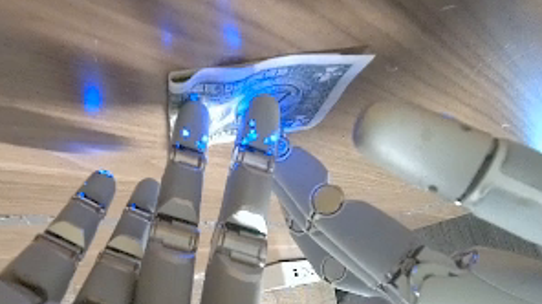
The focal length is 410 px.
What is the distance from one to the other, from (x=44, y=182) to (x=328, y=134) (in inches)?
6.26

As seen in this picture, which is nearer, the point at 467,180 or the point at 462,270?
the point at 467,180

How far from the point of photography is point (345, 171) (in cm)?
32.6

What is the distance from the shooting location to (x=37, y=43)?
0.386 ft

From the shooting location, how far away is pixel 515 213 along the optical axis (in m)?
0.115

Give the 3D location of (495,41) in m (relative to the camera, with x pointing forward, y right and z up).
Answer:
(0.207, 0.092, 0.040)

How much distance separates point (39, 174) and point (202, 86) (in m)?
0.096

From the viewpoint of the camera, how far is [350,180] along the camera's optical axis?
355mm

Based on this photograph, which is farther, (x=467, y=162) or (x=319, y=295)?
(x=319, y=295)

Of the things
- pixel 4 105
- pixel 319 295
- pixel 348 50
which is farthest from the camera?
pixel 319 295

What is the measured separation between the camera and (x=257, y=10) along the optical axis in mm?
139

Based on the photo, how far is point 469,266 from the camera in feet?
0.502

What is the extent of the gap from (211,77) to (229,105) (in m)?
0.023

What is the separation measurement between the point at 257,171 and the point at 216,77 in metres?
0.046

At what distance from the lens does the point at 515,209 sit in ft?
0.374

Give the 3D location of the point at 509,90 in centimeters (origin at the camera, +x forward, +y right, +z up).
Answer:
(26.7, 12.8, 2.7)

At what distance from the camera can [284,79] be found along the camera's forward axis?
0.178m

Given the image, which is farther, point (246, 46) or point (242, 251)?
point (246, 46)

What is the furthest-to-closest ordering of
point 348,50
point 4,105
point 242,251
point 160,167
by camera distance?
point 160,167 > point 348,50 > point 4,105 > point 242,251

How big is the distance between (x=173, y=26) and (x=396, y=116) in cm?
6.9

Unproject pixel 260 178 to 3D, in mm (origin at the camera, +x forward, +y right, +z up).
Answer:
(131, -4, -8)

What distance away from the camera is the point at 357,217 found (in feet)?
0.542

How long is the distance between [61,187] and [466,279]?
0.190 meters
